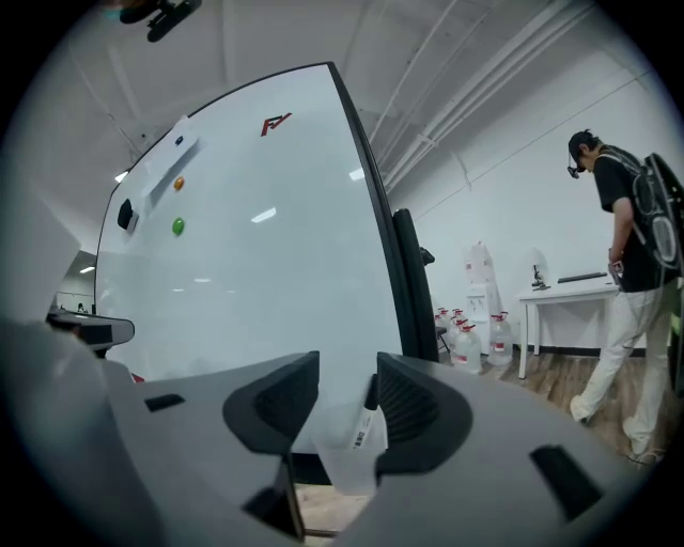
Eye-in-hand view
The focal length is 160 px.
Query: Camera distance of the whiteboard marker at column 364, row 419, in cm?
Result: The whiteboard marker at column 364, row 419 sits 16.4 centimeters from the camera.
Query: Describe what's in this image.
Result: A fisheye gripper view shows two jaws in front of a large whiteboard in a white room, with a person wearing a backpack at the right near a white table.
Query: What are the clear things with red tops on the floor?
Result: They're large clear plastic jugs.
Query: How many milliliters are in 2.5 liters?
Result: 2500 milliliters
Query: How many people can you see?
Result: There's one person in view.
